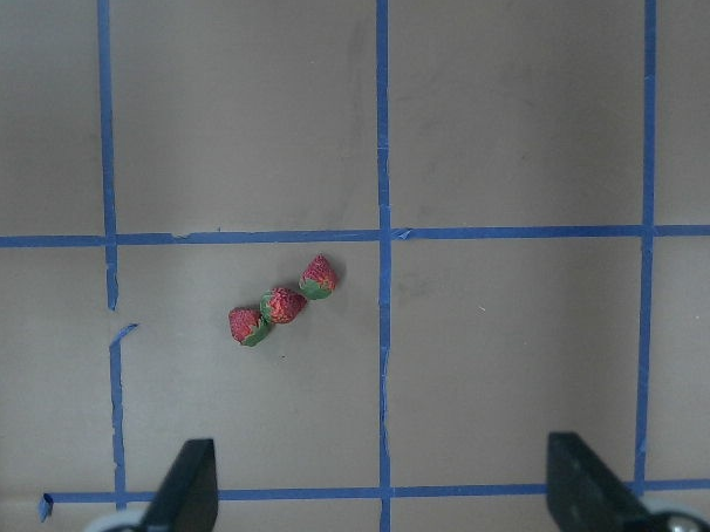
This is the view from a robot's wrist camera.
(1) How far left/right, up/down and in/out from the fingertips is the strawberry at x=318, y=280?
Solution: Left by 1.2 inches, up by 0.1 inches and forward by 12.2 inches.
